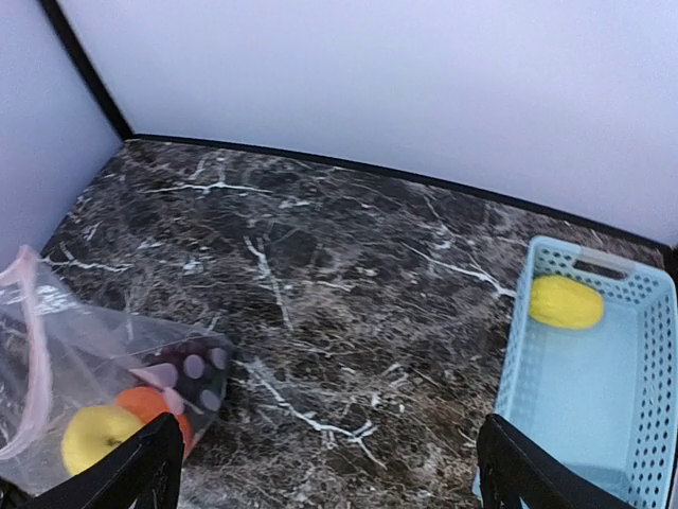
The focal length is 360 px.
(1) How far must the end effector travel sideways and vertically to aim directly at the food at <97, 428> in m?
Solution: Left 0.177 metres, then down 0.125 metres
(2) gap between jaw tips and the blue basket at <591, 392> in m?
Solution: 0.408 metres
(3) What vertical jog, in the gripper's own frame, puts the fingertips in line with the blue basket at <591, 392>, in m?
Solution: Down 0.203 metres
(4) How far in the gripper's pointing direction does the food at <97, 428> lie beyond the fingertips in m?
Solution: 0.075 metres
